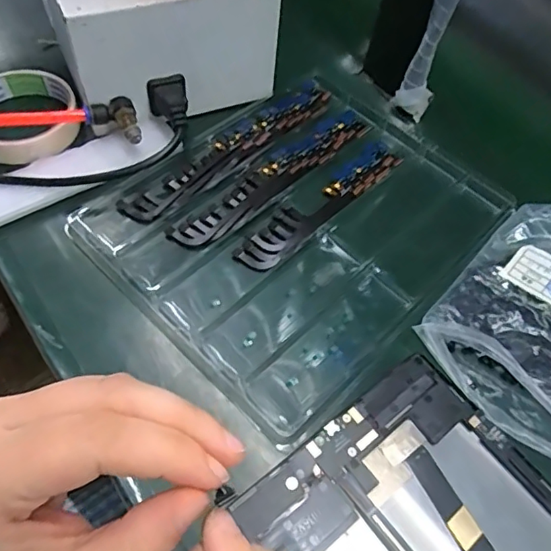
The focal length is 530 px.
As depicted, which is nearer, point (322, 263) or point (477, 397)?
point (477, 397)

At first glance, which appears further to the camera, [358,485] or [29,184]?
[29,184]

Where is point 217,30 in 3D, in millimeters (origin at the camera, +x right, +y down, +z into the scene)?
(-43, -181, 390)

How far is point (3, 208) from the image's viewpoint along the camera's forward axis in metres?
0.37

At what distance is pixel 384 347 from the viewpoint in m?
0.34

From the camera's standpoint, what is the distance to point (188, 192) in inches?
15.57

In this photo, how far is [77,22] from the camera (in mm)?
344

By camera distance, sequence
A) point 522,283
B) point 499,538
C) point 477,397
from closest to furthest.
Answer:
point 499,538
point 477,397
point 522,283

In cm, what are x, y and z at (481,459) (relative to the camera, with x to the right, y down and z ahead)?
(11.2, 10.0, 28.7)

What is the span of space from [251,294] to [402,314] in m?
0.10

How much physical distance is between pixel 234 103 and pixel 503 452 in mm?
333

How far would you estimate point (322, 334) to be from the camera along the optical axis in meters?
0.34

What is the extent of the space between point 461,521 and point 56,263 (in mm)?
295

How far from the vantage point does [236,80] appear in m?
0.43

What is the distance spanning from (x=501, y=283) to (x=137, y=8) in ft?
1.02

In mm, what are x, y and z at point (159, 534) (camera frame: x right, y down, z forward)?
(-32, 73, 148)

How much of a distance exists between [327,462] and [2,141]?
32.2cm

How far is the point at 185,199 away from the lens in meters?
0.39

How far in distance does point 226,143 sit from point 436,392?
0.817ft

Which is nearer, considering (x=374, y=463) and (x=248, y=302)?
(x=374, y=463)

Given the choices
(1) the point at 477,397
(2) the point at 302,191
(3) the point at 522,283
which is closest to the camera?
(1) the point at 477,397

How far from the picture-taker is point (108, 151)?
41.2 centimetres

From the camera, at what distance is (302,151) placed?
1.406 ft
